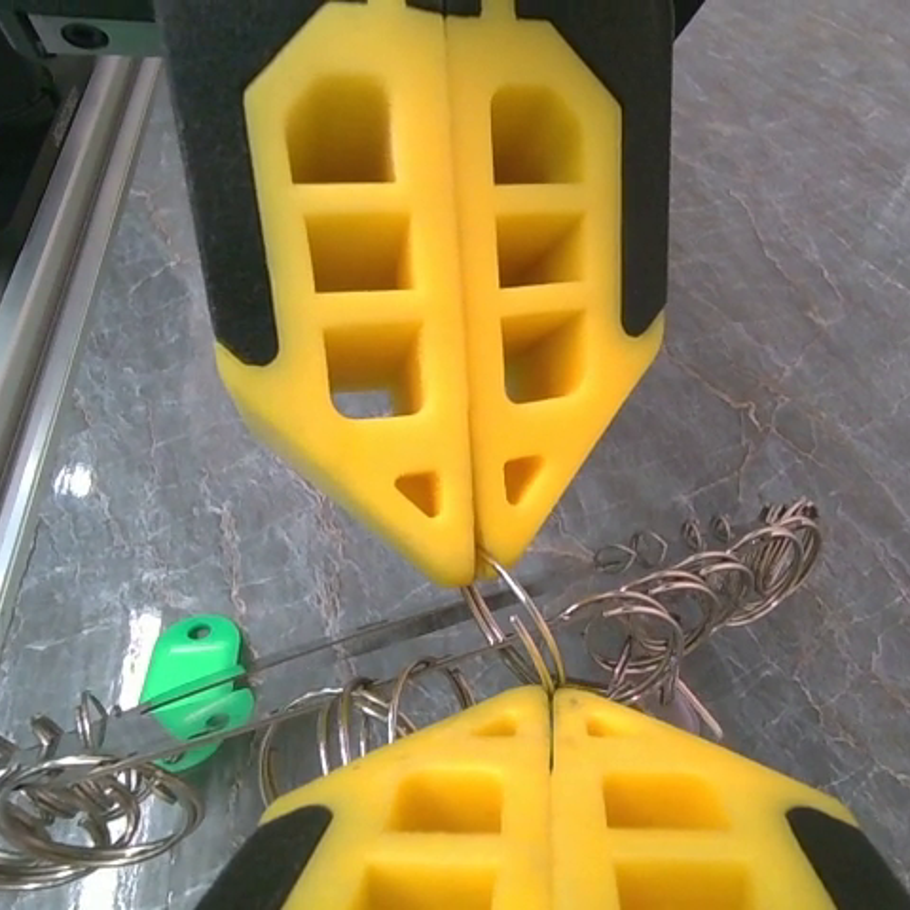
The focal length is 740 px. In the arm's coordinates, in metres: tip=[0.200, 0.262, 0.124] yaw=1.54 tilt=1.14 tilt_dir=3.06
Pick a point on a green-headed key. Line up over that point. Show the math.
Green-headed key: at (194, 677)
Where the gripper would land: (509, 880)
Offset right in the image ≈ -0.083 m
Offset up in the image ≈ 0.042 m
Image right, in the arm's axes = (cos(yaw), sin(yaw)) = (cos(1.54), sin(1.54)) = (0.031, 1.000)
Image up, in the arm's axes = (-sin(yaw), cos(yaw)) = (-1.000, 0.031)
Move = offset right × image right + offset up × image up = -0.083 × (0.031, 1.000) + 0.042 × (-1.000, 0.031) = (-0.045, -0.082) m
Goal = tip + move = (0.200, 0.262) + (-0.045, -0.082) = (0.155, 0.180) m
Distance to move = √((-0.045)² + (-0.082)²) = 0.094 m
Lined up to begin with (within 0.02 m)? 0.094 ≥ 0.02, so no
